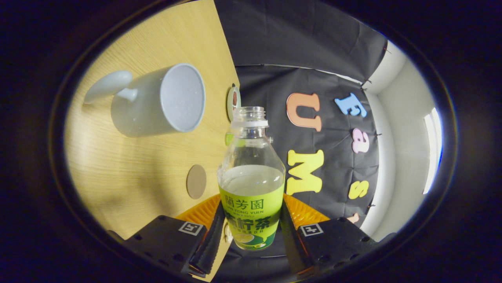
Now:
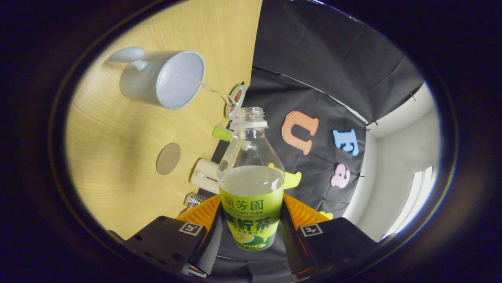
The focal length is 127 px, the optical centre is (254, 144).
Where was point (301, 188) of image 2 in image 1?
[327, 165]
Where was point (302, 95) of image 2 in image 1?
[292, 77]
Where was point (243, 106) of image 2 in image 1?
[242, 106]
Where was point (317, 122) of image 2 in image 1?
[317, 97]
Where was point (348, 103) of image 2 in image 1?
[336, 71]
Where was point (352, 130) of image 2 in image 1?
[351, 94]
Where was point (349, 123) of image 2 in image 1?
[345, 88]
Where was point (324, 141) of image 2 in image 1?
[331, 112]
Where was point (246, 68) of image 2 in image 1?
[230, 69]
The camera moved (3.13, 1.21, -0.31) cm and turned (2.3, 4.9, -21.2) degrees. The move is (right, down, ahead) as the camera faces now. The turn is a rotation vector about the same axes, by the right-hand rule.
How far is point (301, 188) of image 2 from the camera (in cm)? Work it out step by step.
In image 1: (327, 165)
Lens distortion: too large to triangulate
Estimated depth ≈ 80.2 cm
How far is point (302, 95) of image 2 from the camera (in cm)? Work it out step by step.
In image 1: (292, 77)
Lens distortion: too large to triangulate
Estimated depth ≈ 84.6 cm
